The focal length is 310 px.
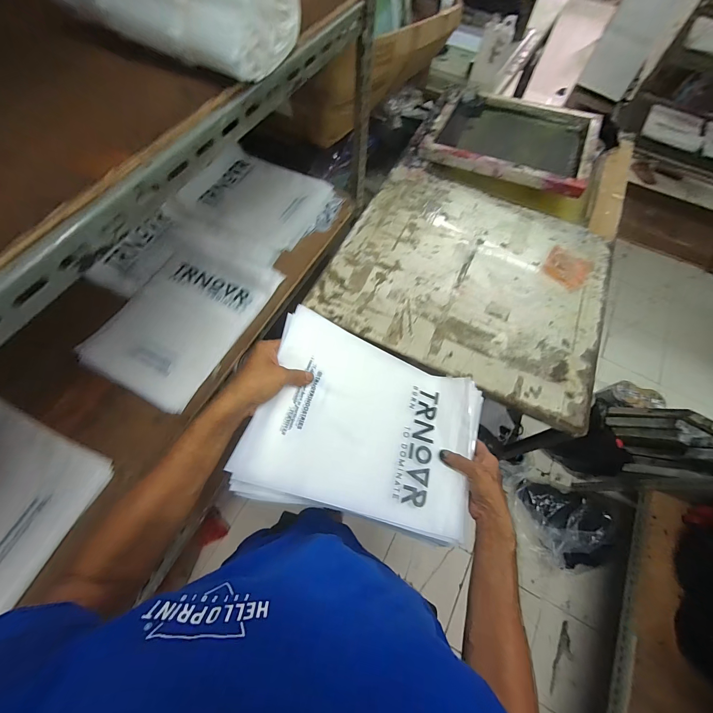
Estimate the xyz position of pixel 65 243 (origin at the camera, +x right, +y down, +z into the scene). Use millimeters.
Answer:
(-281, -110, 302)

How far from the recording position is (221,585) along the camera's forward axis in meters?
0.233

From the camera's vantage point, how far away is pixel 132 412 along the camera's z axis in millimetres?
605

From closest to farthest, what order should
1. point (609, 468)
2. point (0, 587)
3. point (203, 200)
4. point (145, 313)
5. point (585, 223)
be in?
point (0, 587) < point (145, 313) < point (203, 200) < point (585, 223) < point (609, 468)

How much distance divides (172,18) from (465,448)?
66.8 centimetres

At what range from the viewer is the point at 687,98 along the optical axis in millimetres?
1744

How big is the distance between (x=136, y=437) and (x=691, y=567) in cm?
143.5

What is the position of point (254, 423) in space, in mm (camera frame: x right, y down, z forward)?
(-131, 87, 401)

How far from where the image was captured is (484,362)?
2.419 feet

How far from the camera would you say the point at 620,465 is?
3.892 feet

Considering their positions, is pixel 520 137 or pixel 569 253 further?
pixel 520 137

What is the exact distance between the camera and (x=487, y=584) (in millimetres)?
408

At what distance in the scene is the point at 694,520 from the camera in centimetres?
92.1

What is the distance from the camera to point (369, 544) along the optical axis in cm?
119.7

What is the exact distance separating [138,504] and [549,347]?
0.838 meters

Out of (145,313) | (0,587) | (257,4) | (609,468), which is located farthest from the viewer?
(609,468)

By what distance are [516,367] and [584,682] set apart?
1.208m

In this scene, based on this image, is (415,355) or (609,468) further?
(609,468)

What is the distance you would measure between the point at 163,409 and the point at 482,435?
0.858 m

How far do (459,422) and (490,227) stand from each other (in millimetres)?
660

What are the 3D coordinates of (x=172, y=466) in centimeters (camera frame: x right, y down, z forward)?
(-20.4, 12.2, 34.7)

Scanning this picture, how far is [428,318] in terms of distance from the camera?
77.8 cm
